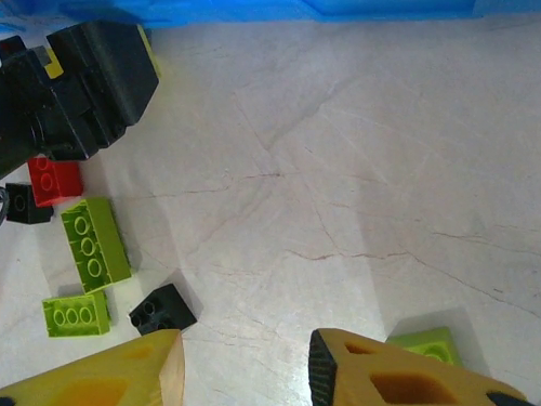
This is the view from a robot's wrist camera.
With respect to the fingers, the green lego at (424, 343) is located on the right.
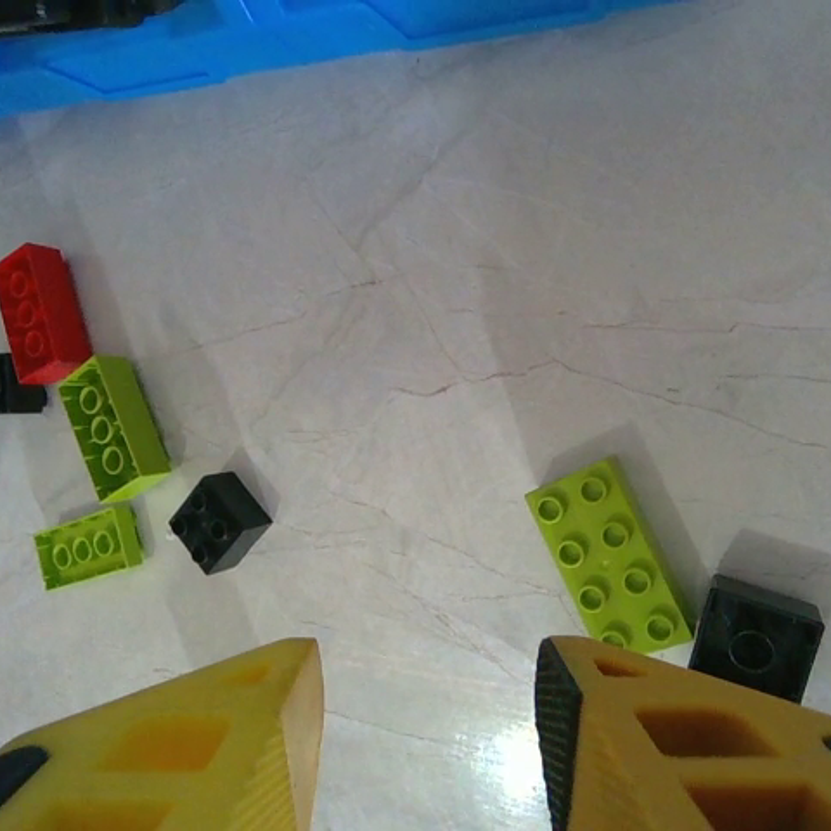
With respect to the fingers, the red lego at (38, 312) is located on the left.
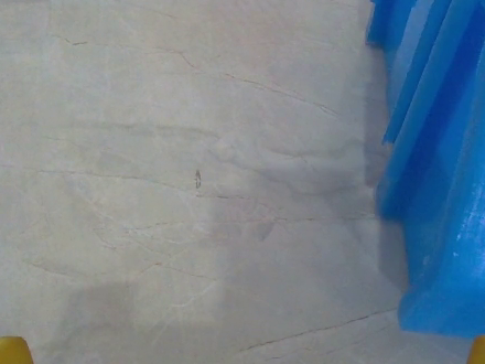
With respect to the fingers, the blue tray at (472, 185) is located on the right.
